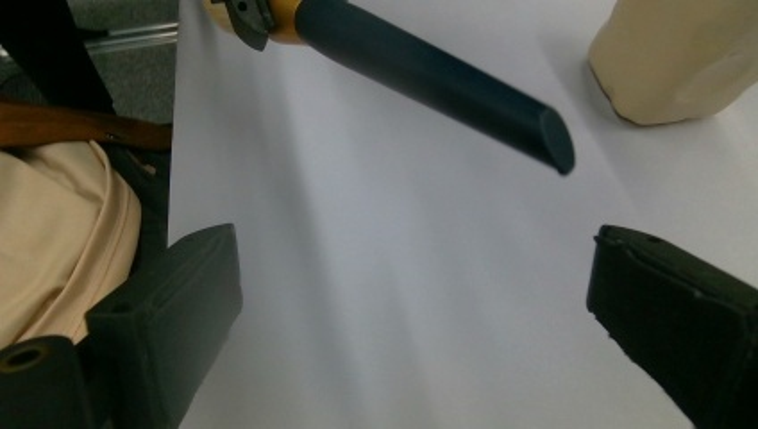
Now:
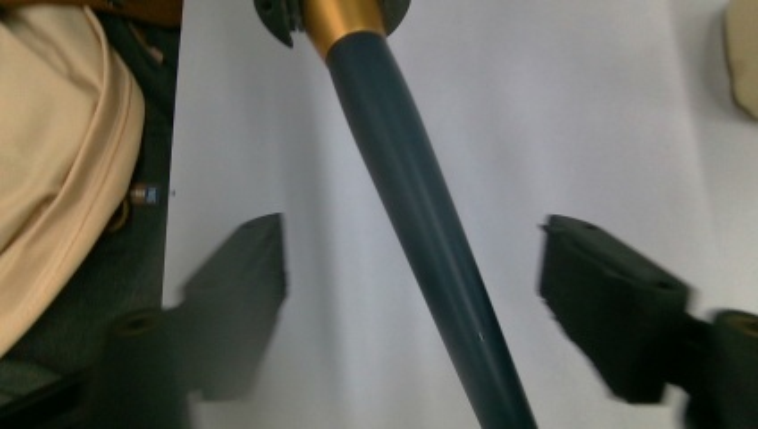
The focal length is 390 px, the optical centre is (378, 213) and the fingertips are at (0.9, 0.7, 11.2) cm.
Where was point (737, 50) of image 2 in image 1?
[605, 81]
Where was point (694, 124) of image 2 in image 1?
[595, 136]
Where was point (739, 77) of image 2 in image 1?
[614, 98]
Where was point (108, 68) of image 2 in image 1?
[110, 181]
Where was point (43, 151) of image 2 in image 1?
[52, 252]
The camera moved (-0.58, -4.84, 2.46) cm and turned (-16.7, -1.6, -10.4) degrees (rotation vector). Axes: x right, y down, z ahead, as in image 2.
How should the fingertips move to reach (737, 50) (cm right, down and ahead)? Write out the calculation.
Match in image 1: (605, 81)
Lens distortion: small
Corrected for the turn = (605, 81) rotated by (16.7, 1.6, 10.4) degrees = (689, -12)
Shift in y = -12 - 50 = -62 px
Pixels from centre = -12 - 213 = -225 px
Depth = (focal length * move down - pixels from centre * move ahead) / shift = (390 * (-4.84) - (-225) * 2.46) / (-62) = (-1887.6 - (-553.5)) / (-62) = -1334.1 / (-62) = 21.5 cm
Right of the camera = (x - centre x) * depth / focal length = (737 - 378) * 21.5 / 390 = 19.8 cm
Down from the camera = (y - centre y) * depth / focal length = (50 - 213) * 21.5 / 390 = -9.0 cm
From the fingertips = (right, down, depth) - fingertips = (19.8, -9.0, 21.5) - (0.9, 0.7, 11.2) = (18.9, -9.7, 10.3) cm
Between the fingers? no
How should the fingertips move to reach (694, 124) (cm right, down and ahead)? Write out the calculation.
Match in image 1: (595, 136)
Lens distortion: small
Corrected for the turn = (595, 136) rotated by (16.7, 1.6, 10.4) degrees = (653, 54)
Shift in y = 54 - 124 = -70 px
Pixels from centre = 54 - 213 = -159 px
Depth = (focal length * move down - pixels from centre * move ahead) / shift = (390 * (-4.84) - (-159) * 2.46) / (-70) = (-1887.6 - (-391.14)) / (-70) = -1496.46 / (-70) = 21.4 cm
Right of the camera ≈ 17.6 cm
Down from the camera ≈ -5.0 cm
From the fingertips = (right, down, depth) - fingertips = (17.6, -5.0, 21.4) - (0.9, 0.7, 11.2) = (16.7, -5.7, 10.2) cm
Between the fingers? no
